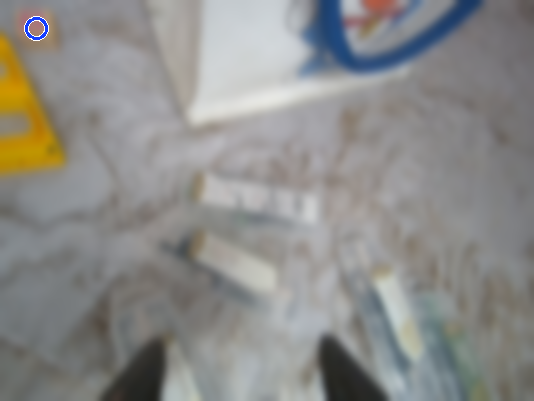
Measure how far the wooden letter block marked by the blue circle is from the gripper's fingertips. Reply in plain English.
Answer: The separation between the fingertips and the wooden letter block marked by the blue circle measures 310 mm.
